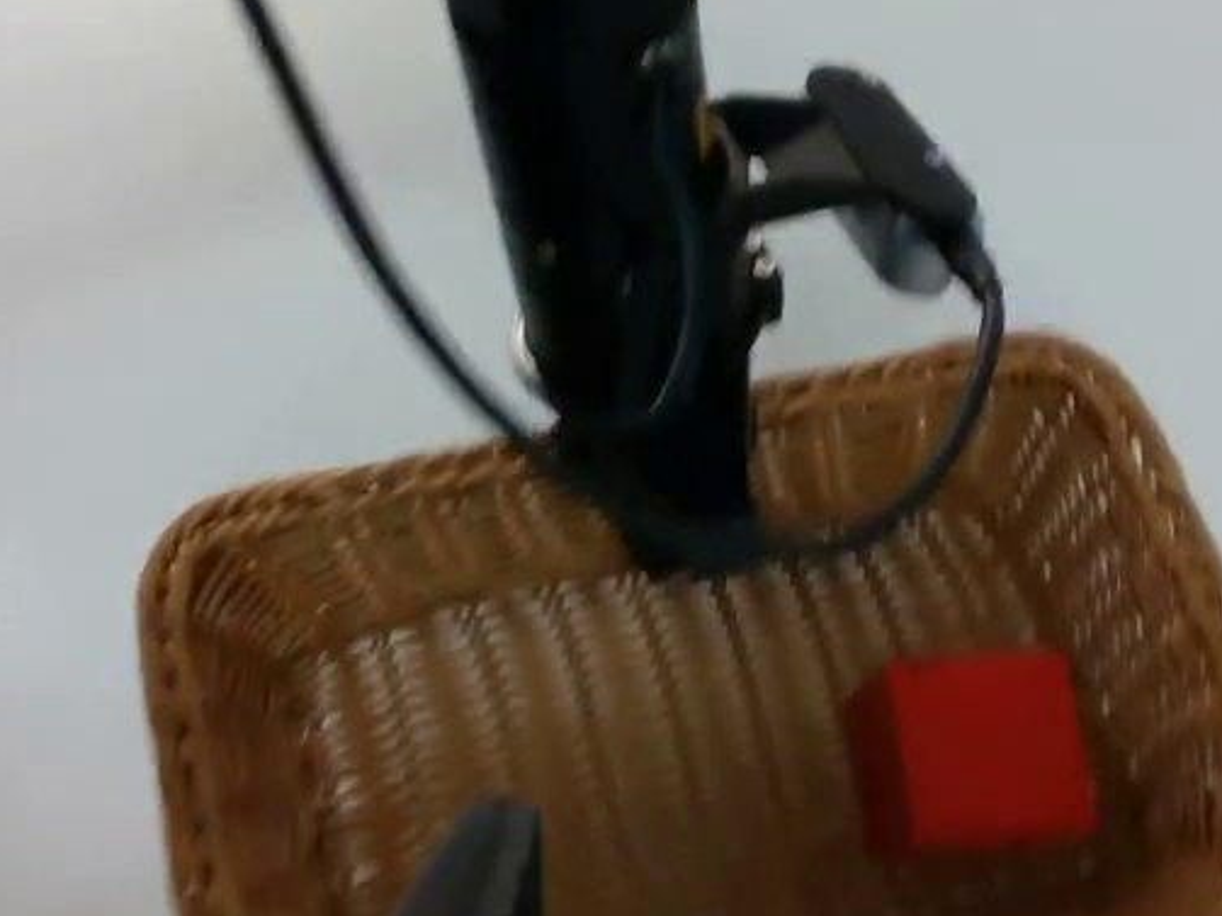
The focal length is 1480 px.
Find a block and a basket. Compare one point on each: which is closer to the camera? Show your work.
Block: at (968, 756), depth: about 45.1 cm
Basket: at (385, 647), depth: about 50.9 cm
Compare the depths: 45.1 < 50.9
Closer: block
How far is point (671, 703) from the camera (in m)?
0.506
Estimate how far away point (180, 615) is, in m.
0.429
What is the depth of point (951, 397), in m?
0.521
